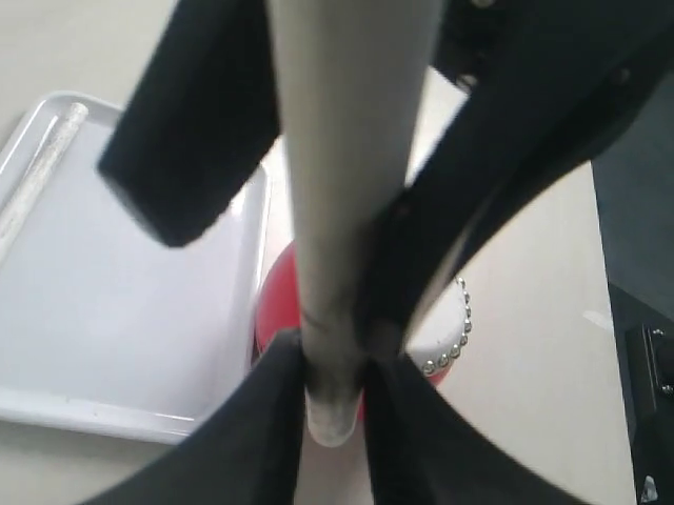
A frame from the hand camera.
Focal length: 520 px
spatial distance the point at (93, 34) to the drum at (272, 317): 352 millimetres.
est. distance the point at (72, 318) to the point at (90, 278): 31 millimetres.
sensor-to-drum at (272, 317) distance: 329 millimetres.
